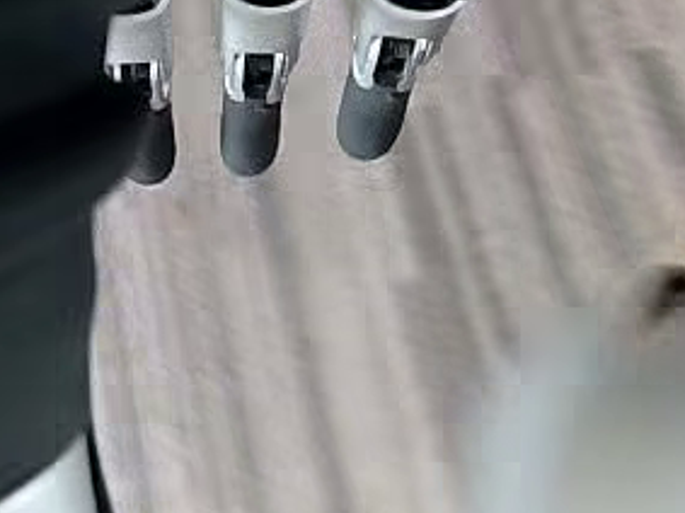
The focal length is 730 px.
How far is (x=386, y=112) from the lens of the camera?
18.4 centimetres

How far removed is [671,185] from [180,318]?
447 millimetres

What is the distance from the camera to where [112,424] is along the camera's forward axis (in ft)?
2.471

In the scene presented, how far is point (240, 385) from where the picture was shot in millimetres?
716

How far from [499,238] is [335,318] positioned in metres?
0.160

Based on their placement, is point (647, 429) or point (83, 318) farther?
point (647, 429)

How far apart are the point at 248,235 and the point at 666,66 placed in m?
0.379

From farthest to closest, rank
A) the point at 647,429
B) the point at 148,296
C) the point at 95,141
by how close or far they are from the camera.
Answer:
the point at 148,296
the point at 647,429
the point at 95,141

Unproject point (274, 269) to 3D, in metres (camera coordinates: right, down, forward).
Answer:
(-0.066, 0.014, 0.716)

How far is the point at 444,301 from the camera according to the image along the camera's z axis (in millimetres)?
666

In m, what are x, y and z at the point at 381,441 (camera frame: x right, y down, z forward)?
(0.031, 0.163, 0.672)

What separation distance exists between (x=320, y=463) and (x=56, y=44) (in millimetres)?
668

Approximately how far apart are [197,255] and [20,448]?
69.5 centimetres

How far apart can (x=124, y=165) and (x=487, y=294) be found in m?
0.611

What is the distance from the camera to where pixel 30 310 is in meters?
0.056

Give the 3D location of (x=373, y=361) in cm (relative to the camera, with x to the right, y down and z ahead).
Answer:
(2.6, 9.5, 68.1)

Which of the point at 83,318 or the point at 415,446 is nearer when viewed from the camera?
the point at 83,318

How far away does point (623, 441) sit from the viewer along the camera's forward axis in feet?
0.648

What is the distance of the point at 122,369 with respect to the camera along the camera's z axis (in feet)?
2.481

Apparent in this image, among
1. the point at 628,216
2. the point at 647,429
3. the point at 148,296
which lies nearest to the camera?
the point at 647,429

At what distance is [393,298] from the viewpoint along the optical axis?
679 millimetres

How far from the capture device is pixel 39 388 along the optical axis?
0.194ft
